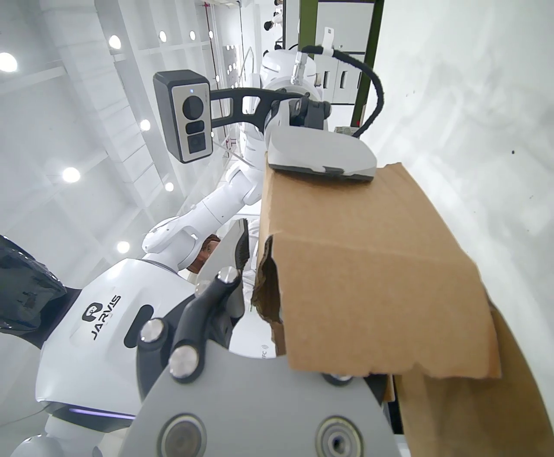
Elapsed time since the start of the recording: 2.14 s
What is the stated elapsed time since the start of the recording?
The stated elapsed time is 2.14 s.
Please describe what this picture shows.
The picture shows a white robot with the word JARVIS on its body and a piece of brown cardboard near grey gripper parts, in a bright room with ceiling lights.
Compute the depth of the carton near column 368, row 268 in camera coordinates.
Roughly 0.07 m from the viewpoint.
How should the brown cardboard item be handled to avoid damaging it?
It should be gripped gently and evenly so that the cardboard does not crush or tear.
What distance is the spot at column 178, row 24 from the camera at?
Depth: 4.56 m.
Distance, the spot at column 44, row 215 to the carton near column 368, row 268?
4.51 m or so.
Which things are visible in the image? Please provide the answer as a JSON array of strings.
["white robot", "brown cardboard", "grey gripper parts", "camera-like device", "black cable", "ceiling lights"]
